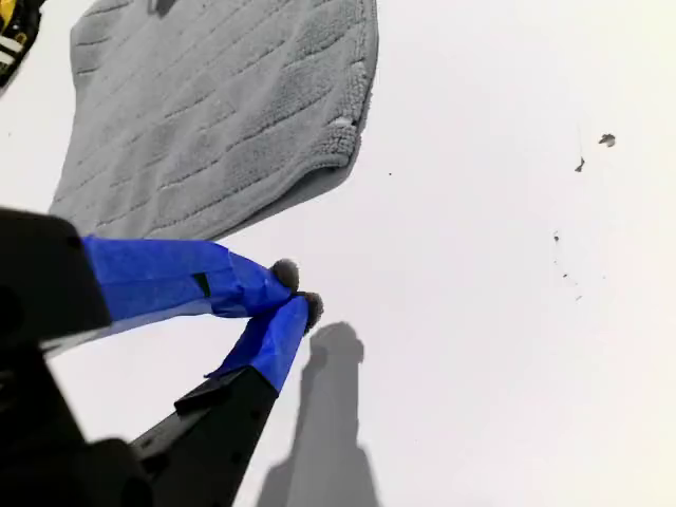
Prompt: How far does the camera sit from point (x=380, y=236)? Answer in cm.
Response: 15.6

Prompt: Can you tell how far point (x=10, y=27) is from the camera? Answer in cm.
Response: 70.8

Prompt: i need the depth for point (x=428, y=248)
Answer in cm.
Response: 14.3

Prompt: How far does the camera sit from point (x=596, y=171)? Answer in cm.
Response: 11.9

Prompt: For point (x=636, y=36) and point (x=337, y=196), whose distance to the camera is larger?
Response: point (x=337, y=196)

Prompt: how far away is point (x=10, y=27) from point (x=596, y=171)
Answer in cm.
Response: 87.1

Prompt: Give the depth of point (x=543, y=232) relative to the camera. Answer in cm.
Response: 12.2

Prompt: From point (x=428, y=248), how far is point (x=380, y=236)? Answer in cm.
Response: 1.9

